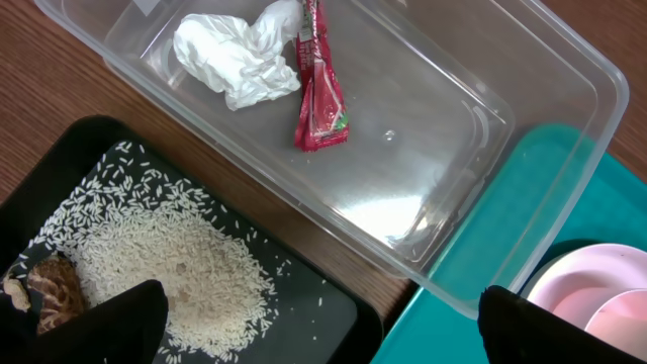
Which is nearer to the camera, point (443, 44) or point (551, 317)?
point (551, 317)

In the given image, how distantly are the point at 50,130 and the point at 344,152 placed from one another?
237mm

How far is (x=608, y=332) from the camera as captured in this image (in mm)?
305

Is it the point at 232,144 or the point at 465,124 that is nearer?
the point at 232,144

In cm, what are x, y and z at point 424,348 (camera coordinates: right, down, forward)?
(8.7, 14.4, 28.5)

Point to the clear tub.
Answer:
[485, 112]

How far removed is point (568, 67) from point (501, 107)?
0.09 meters

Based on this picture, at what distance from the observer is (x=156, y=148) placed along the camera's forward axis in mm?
266

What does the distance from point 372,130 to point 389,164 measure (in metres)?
0.03

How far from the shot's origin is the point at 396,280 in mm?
288

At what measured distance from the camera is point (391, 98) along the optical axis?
0.962 ft

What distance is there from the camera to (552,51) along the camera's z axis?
0.21m

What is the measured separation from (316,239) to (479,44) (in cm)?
20.4

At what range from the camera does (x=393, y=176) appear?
0.29 meters

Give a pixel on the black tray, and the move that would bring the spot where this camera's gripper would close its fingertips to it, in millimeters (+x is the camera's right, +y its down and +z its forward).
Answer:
(61, 172), offset (-189, -42, 139)

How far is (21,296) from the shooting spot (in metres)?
0.24

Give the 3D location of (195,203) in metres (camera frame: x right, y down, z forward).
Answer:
(-0.105, 0.017, 0.266)

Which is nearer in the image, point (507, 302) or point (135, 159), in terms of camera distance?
point (507, 302)

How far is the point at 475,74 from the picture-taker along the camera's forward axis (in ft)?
0.96
